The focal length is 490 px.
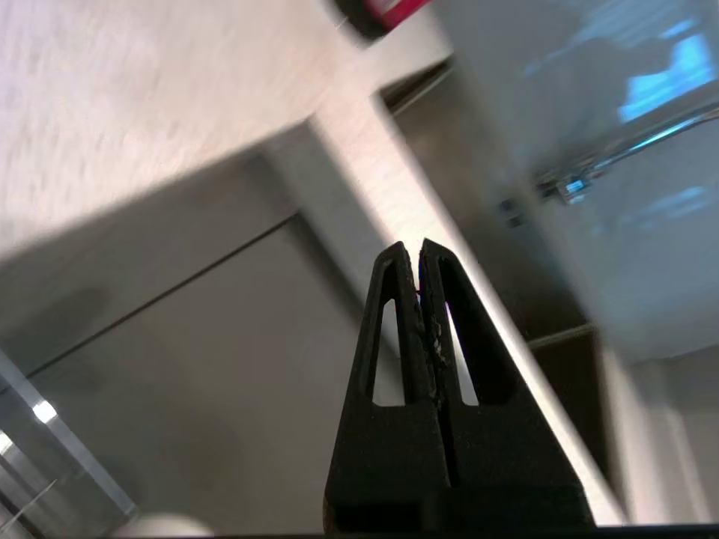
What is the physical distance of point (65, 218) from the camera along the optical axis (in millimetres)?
162

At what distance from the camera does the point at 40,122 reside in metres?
0.17

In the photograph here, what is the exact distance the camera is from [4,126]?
0.524 ft

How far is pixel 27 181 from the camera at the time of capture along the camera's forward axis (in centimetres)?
15.8

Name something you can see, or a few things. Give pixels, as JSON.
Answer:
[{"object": "curved tap", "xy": [702, 117]}]

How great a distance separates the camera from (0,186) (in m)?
0.15

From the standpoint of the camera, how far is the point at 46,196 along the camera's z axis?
0.526ft
